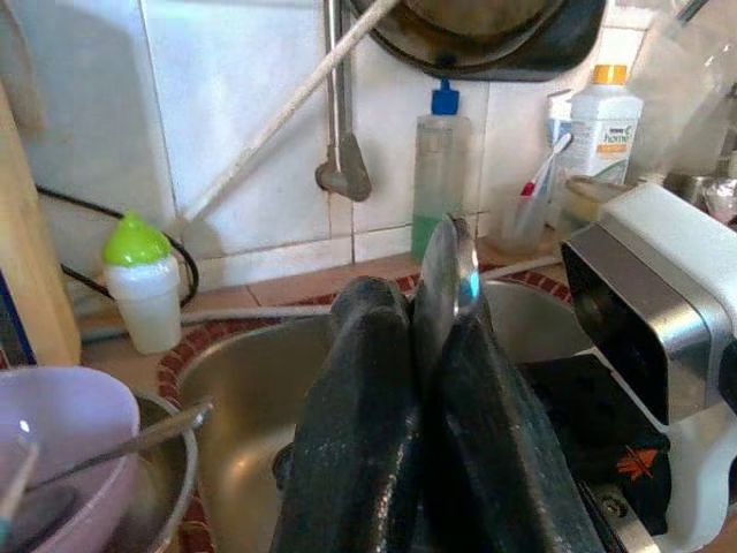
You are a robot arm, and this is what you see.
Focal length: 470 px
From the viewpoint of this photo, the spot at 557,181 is 57 cm away.
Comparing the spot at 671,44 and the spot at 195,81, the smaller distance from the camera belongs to the spot at 195,81.
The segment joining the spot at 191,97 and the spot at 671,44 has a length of 60 cm.
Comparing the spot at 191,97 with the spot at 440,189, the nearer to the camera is the spot at 191,97.
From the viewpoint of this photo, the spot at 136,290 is 36 cm away.
